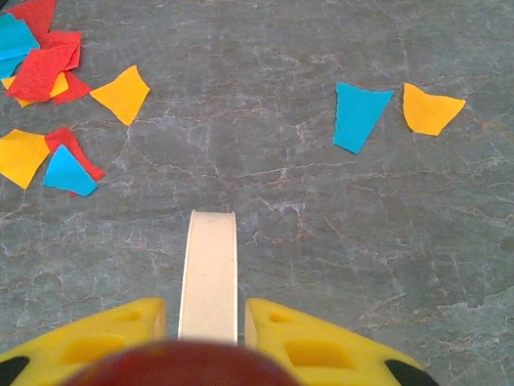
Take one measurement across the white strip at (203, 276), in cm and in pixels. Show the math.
Physical size ≈ 2.2 cm
Edges: (184, 275), (236, 278)
Apparent size = √((236 − 184)² + (278 − 275)²) = 52 px
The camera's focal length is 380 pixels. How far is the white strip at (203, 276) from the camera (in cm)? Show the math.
Depth = focal length × physical size ÷ apparent size = 380 × 2.2 ÷ 52 = 16.1 cm
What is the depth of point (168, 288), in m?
0.268
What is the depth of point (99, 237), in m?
0.289
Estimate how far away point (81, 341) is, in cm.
7.3
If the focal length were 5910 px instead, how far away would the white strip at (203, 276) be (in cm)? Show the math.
Depth = focal length × physical size ÷ apparent size = 5910 × 2.2 ÷ 52 = 250.0 cm
